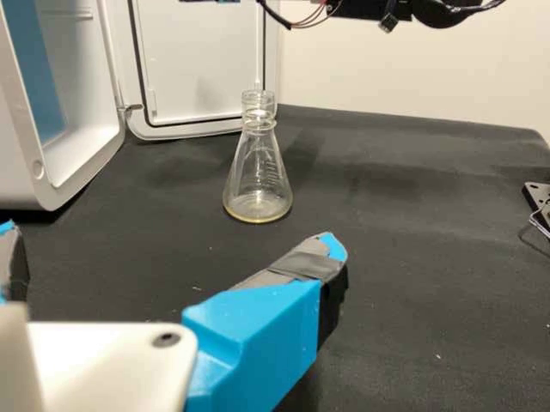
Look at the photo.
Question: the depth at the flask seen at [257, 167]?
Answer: 396 mm

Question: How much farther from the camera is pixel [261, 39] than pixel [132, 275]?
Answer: 287 mm

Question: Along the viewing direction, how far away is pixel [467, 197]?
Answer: 487 mm

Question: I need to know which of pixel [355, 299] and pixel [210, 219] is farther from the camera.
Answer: pixel [210, 219]

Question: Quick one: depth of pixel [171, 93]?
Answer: 601 mm

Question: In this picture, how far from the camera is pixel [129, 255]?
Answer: 363 mm

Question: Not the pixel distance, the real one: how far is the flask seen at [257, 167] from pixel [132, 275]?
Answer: 157 mm

